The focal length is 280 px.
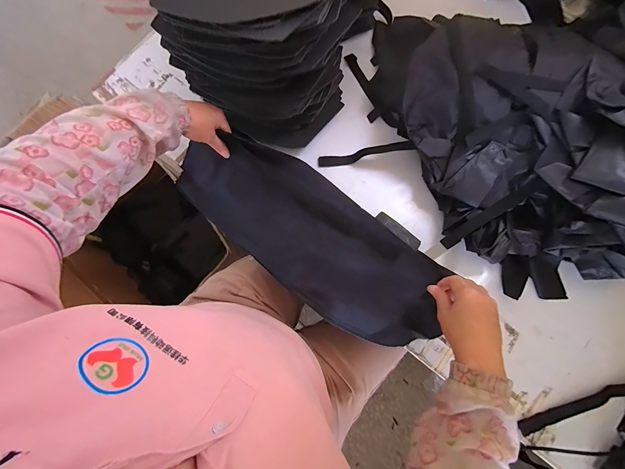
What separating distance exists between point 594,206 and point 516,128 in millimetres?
169

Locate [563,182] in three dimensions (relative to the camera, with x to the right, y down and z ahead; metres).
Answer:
(0.401, -0.084, 0.440)

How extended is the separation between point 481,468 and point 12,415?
402 mm

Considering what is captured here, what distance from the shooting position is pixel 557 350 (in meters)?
0.49

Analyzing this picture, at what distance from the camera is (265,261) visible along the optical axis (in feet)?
1.71

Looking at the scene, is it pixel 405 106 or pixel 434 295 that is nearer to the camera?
pixel 434 295

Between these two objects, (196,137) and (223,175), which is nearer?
(196,137)

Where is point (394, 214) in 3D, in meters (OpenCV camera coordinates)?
(0.164, -0.039, 0.554)

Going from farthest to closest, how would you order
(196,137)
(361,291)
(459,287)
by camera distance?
(361,291), (196,137), (459,287)

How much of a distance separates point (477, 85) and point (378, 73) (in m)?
0.21

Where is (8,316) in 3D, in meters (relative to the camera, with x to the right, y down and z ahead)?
(-0.216, 0.058, 0.196)

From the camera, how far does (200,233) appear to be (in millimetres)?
1175

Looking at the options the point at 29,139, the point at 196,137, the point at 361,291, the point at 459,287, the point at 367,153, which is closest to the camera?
the point at 29,139

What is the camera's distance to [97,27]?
1380mm

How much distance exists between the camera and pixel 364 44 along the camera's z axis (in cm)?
60.9

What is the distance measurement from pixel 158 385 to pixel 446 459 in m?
0.31

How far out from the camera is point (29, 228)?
24.7 cm

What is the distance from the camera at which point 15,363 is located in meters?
0.17

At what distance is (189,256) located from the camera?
46.24 inches

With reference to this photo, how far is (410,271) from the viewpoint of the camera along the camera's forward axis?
0.47 metres

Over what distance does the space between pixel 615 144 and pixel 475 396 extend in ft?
1.41

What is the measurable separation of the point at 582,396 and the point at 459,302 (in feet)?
1.11

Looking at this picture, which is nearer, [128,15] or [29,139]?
[29,139]
